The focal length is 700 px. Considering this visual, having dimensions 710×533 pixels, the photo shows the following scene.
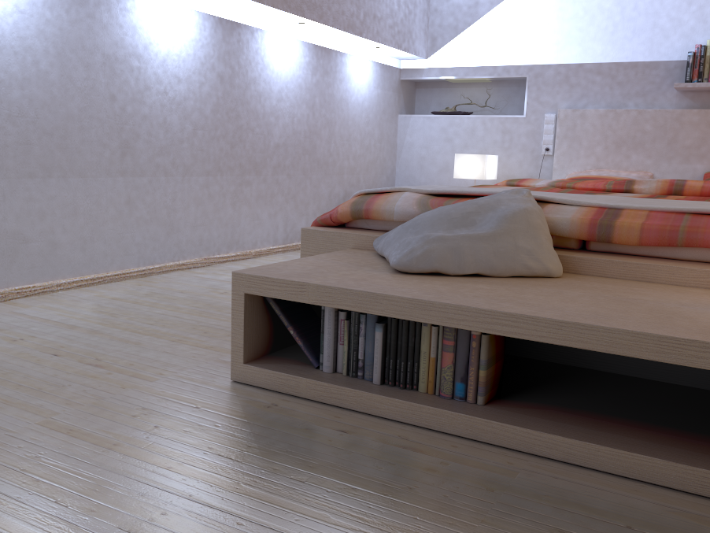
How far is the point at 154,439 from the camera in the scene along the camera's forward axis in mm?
1509

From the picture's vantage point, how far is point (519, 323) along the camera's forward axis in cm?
149

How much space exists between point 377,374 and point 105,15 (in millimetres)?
2191

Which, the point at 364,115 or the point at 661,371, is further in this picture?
the point at 364,115

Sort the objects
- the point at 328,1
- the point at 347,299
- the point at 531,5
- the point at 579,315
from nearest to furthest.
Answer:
the point at 579,315 → the point at 347,299 → the point at 328,1 → the point at 531,5

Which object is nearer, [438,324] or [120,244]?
[438,324]

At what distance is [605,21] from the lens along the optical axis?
4.74m

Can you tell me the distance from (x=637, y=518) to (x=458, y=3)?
15.3ft

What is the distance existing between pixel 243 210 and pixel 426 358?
251 centimetres

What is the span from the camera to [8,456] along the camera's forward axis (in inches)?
55.2

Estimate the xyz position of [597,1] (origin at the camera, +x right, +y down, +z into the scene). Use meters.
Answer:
(1.65, -1.80, 4.75)

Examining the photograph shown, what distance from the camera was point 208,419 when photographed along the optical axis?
5.37 ft

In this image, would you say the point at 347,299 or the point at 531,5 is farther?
the point at 531,5

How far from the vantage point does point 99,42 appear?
3.02 meters

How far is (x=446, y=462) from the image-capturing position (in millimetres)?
1455

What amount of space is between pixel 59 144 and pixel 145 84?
1.84 ft

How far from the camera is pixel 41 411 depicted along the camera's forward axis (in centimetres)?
164

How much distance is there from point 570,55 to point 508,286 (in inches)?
142

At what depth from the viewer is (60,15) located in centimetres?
284

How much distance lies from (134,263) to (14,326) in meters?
0.99

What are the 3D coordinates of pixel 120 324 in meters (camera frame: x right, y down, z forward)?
(-0.83, 0.21, 2.46)

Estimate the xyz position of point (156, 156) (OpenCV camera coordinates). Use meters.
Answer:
(-0.96, -0.53, 3.38)

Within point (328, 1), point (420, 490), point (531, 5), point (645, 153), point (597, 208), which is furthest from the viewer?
point (531, 5)
